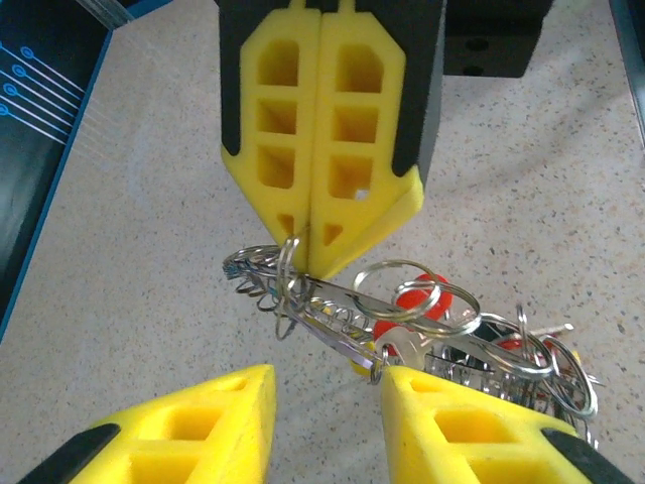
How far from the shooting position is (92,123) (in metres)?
0.618

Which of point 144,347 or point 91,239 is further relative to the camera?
point 91,239

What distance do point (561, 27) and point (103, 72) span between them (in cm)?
68.4

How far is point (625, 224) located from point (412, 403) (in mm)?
250

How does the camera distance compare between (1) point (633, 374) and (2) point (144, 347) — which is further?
(2) point (144, 347)

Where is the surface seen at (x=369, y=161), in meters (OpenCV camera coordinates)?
(0.011, -0.018, 0.091)

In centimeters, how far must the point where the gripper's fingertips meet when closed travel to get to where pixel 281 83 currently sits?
7.6

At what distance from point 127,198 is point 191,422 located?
19.38 inches

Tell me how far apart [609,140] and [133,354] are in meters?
0.450

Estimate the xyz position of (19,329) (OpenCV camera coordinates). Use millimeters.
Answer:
(-395, 114, 506)

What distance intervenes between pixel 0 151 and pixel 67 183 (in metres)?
0.101

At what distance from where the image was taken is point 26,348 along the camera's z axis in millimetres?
485

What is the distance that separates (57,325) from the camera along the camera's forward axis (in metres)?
0.471

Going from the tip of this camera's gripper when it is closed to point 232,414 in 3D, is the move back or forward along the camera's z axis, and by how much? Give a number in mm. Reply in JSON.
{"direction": "back", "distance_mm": 26}

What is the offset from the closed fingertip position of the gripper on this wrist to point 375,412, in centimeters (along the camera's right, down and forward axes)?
(3.6, 8.5, 17.9)

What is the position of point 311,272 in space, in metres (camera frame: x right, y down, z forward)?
(-0.003, 0.008, 0.102)

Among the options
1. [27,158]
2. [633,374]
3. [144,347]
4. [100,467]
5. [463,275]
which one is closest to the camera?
[100,467]

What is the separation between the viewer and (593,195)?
0.258 m

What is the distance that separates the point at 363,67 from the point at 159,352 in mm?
368

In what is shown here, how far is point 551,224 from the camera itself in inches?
10.37

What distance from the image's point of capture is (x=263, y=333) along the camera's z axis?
0.336 m

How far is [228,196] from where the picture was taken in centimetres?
41.6

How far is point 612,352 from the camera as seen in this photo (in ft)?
0.738

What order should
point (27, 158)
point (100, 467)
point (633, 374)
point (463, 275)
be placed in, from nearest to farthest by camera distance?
point (100, 467) → point (633, 374) → point (463, 275) → point (27, 158)

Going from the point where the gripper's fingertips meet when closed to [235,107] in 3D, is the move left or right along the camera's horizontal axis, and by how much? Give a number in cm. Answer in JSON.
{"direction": "left", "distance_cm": 2.3}

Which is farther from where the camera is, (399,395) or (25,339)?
(25,339)

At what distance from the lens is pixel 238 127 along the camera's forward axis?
9.8 centimetres
